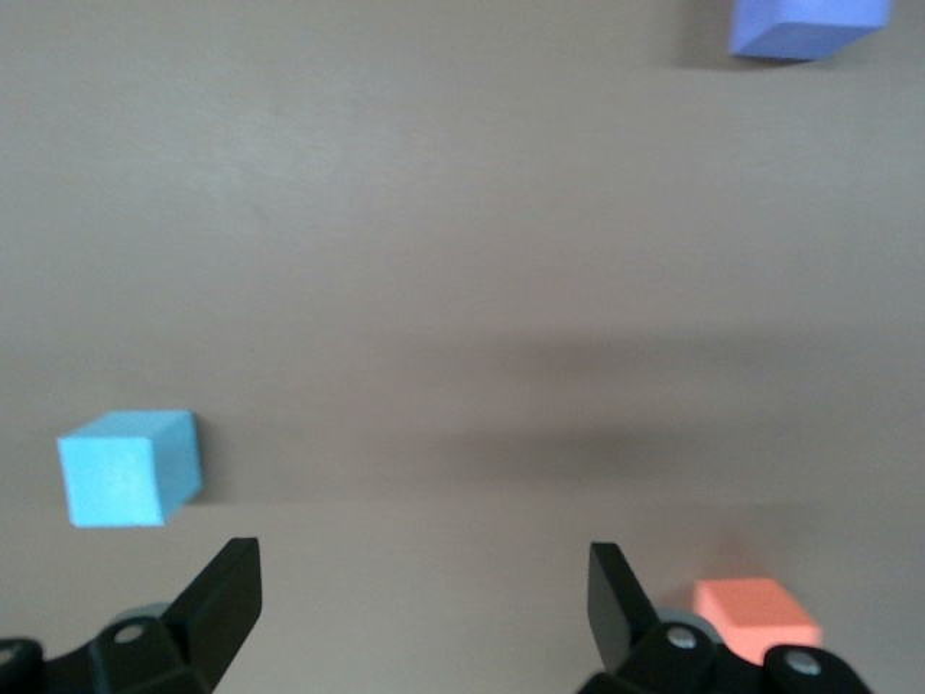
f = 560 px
> Which way to the blue block at pixel <130, 463> from the tool tip, left or right? Answer in a sentence.
From the hand's current position, the blue block at pixel <130, 463> is to the left.
> What two moves in the plane at right angles to the fingers would put the TCP in line with the orange block at pixel <753, 613> (centimetres)? Answer in a sentence.
For a straight-on approach to the orange block at pixel <753, 613>, shift the end effector 22.4 cm right and 16.1 cm down.
> how far do the fingers have to go forward to get to the blue block at pixel <130, 463>
(Unit: centimetres) Answer in a sentence.
To be level with the blue block at pixel <130, 463>, the gripper must still advance 19.3 cm.
> How far is the orange block at pixel <753, 613> beyond where the jaws currently end, along the gripper axis (centimetres)? Answer in a sentence.
The orange block at pixel <753, 613> lies ahead of the gripper tips, along the gripper axis, by 22.3 cm.
